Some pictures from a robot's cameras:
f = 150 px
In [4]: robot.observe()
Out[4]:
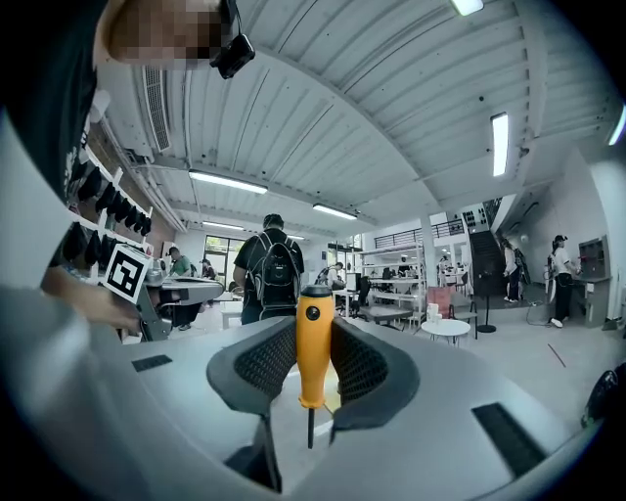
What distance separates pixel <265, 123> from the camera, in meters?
1.51 m.
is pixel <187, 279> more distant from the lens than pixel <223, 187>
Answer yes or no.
No.
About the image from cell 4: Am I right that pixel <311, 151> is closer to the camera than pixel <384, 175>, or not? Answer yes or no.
Yes.
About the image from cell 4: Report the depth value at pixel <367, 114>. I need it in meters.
1.29 m.
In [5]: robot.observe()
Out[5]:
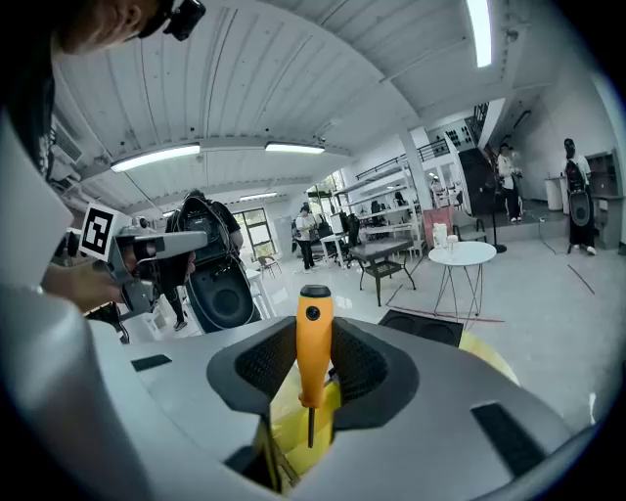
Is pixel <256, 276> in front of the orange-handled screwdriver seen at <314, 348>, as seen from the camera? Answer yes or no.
No.
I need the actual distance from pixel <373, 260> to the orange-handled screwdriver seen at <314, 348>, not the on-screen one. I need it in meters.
1.58 m.
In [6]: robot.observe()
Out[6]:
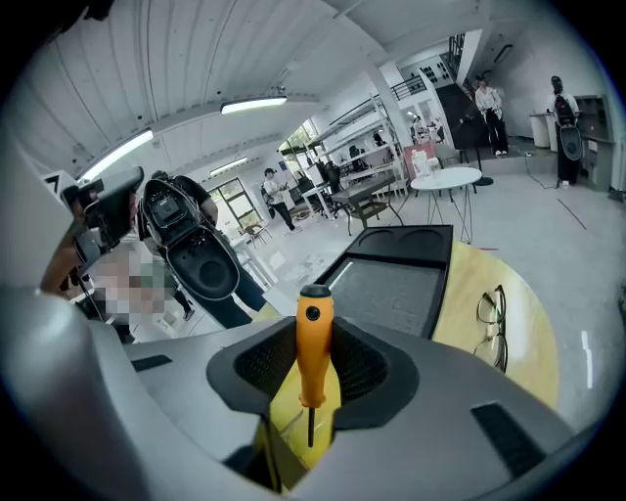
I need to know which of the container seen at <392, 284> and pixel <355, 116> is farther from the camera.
Pixel <355, 116>.
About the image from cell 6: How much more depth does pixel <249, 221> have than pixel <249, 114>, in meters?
3.14 m.
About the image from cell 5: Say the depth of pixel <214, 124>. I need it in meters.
1.58 m.
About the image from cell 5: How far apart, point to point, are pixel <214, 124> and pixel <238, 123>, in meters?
0.37 m.
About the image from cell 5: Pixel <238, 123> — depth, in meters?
1.77 m.
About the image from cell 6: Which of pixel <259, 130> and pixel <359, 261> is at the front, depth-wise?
Pixel <359, 261>.
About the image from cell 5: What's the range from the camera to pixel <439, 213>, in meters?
2.41 m.
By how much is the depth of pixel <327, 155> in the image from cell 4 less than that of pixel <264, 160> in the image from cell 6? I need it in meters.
3.29 m.
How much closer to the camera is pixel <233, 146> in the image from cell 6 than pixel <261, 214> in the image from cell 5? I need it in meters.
1.80 m.
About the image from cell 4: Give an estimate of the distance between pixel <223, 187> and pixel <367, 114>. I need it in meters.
3.07 m.
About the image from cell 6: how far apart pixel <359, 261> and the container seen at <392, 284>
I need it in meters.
0.09 m.
